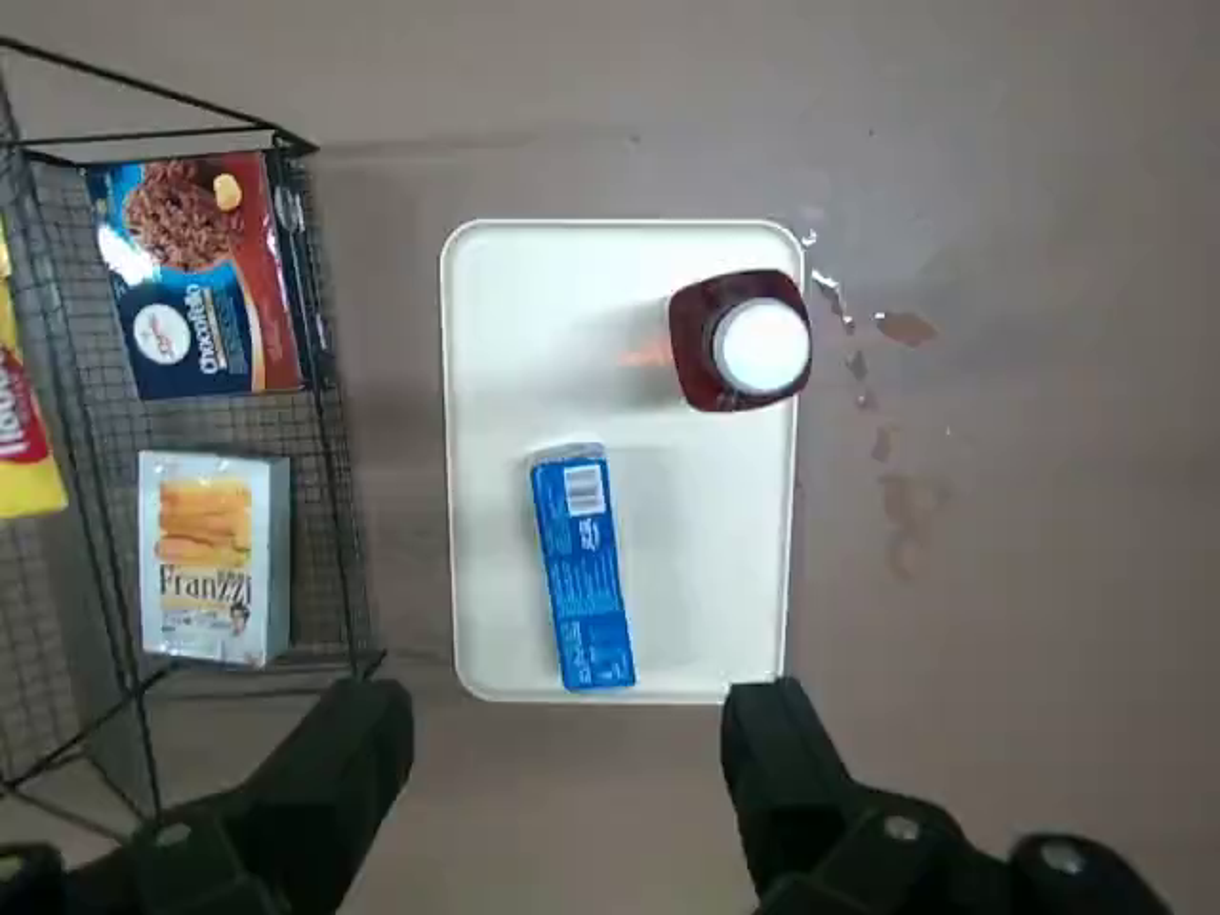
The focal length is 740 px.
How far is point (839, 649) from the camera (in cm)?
60.3
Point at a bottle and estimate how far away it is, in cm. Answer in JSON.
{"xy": [738, 325], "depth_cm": 31.2}
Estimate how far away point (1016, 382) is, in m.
0.559
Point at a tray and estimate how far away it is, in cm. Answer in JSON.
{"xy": [553, 304], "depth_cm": 55.1}
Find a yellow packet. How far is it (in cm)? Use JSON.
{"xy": [31, 485], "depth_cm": 36.8}
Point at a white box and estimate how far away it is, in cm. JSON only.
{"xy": [214, 509], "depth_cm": 53.4}
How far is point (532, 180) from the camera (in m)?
0.536
